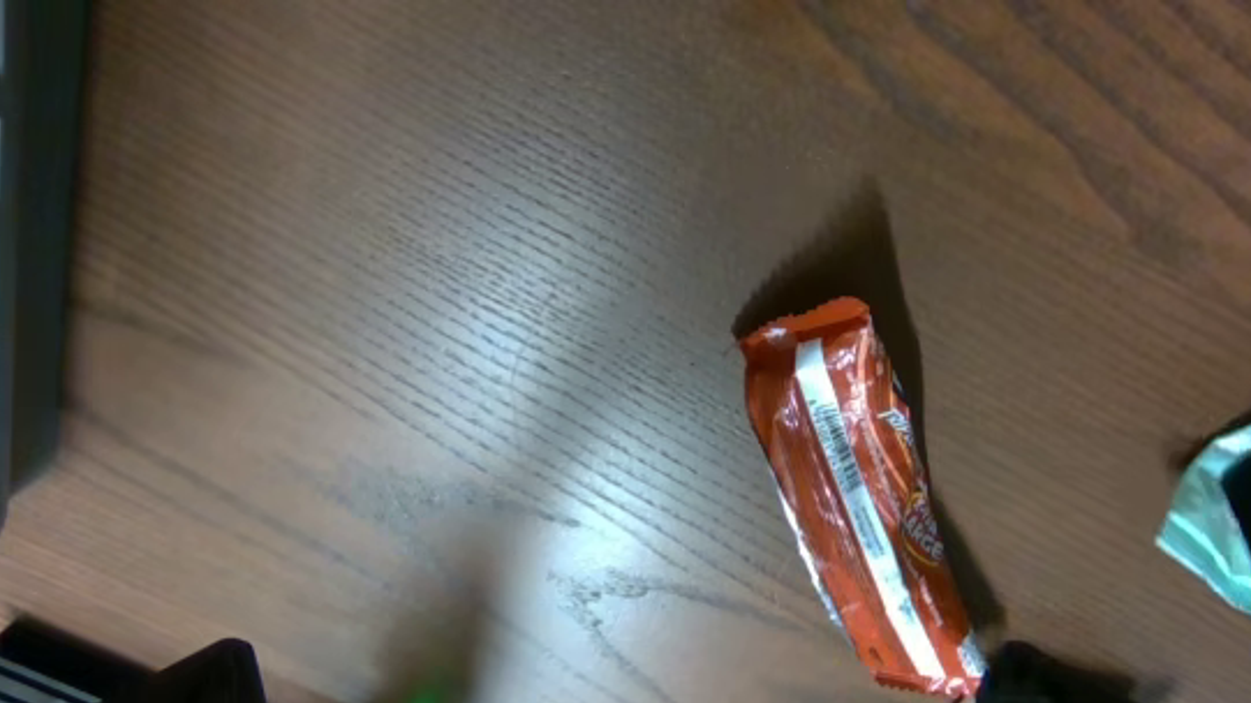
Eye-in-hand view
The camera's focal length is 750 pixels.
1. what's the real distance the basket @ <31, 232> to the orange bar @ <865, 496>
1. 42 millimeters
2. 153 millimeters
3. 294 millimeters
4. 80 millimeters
3.
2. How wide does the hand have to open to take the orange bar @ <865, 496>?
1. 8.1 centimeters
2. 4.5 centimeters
2.
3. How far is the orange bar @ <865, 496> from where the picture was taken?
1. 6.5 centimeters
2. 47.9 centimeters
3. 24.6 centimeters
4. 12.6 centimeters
3.
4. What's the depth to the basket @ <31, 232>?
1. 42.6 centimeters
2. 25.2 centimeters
2.
